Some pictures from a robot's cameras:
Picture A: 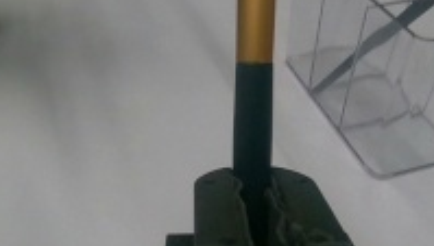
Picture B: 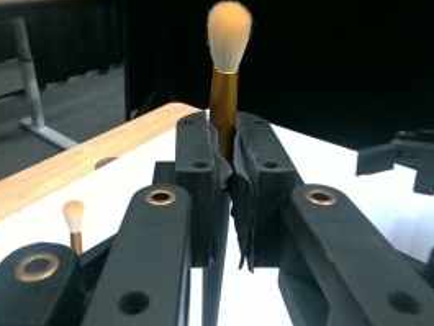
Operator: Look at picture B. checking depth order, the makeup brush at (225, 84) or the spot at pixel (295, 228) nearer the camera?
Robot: The spot at pixel (295, 228)
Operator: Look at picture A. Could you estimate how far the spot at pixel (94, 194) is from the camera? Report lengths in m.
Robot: 0.250 meters
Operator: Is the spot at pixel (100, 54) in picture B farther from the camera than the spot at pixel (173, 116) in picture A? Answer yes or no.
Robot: Yes
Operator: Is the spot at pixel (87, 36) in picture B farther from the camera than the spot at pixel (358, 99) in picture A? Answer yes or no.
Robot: Yes
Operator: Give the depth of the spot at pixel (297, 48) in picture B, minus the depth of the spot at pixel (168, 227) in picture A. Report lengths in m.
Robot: 0.764 meters
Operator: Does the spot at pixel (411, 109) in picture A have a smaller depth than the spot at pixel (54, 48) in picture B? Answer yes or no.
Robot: Yes
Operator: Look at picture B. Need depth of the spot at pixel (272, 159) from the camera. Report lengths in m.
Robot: 0.089 meters
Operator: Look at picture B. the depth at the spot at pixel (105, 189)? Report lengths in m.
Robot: 0.437 meters
